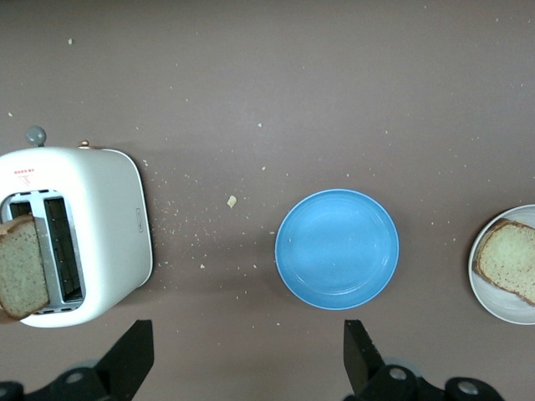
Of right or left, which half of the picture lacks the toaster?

Right.

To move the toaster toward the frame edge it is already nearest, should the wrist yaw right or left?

Right.

